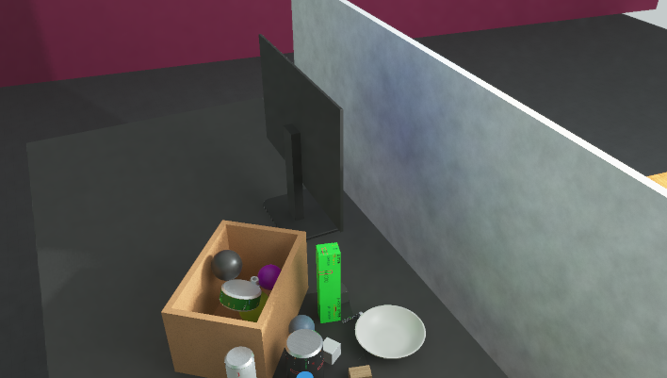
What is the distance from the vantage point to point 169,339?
1.178 m

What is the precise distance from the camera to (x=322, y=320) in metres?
1.332

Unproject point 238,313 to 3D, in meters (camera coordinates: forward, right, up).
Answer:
(1.362, -0.216, -0.284)

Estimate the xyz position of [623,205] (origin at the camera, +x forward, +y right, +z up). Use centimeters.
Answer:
(101.2, 50.1, -2.8)

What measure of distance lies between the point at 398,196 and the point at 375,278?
0.400 metres

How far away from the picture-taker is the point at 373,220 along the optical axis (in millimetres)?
2007

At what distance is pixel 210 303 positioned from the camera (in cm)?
133.5

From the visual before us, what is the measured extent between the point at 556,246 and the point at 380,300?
0.424 m

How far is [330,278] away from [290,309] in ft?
0.374

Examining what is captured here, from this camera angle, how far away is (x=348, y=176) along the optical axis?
2119mm

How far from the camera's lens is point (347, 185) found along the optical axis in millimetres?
2147

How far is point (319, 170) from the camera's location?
1.440m

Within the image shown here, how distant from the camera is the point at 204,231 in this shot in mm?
1625

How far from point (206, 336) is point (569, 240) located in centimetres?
73.0

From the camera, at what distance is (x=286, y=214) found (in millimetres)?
1669

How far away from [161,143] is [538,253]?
131.7 cm

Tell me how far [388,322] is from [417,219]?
0.459 m

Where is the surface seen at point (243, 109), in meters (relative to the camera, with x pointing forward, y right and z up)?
(2.246, -0.339, 0.298)
